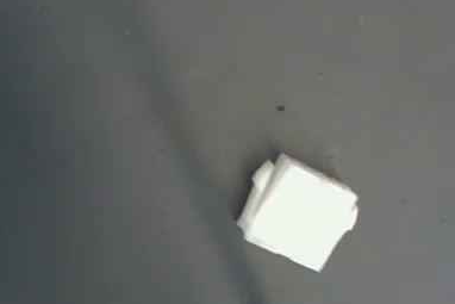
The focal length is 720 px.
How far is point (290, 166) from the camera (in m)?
0.189
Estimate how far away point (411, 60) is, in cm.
19.5
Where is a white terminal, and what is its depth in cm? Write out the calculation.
Location: (299, 211)
Opposite edges: (250, 190), (342, 235)
Apparent span = sqrt((342 - 250)^2 + (235 - 190)^2) = 102 px
Real span: about 2.9 cm
Depth = focal length * real span / apparent span = 720 * 2.9 / 102 = 20.5 cm
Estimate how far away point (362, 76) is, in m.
0.193
